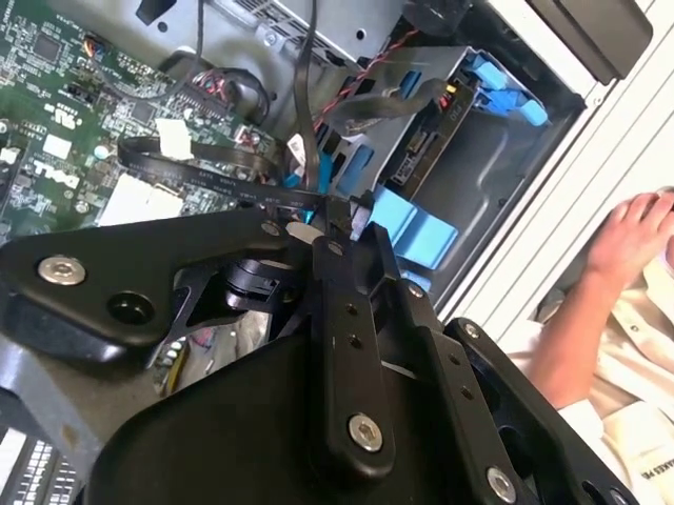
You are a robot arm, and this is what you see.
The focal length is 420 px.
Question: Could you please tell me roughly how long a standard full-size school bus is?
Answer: A standard full-size school bus is roughly 11 to 12 metres long.

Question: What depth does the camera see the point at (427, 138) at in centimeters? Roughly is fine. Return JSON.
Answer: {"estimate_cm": 20}

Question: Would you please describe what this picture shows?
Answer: A black mechanical gripper is held over an open computer case with a green circuit board, cables and blue plastic parts, while a person's arm and light-coloured clothing are visible at the right.

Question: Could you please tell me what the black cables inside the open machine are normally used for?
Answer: Carrying power or data between parts

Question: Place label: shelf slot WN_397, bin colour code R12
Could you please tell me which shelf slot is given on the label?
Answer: The shelf slot on the label is WN_397.

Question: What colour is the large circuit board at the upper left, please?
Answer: Green

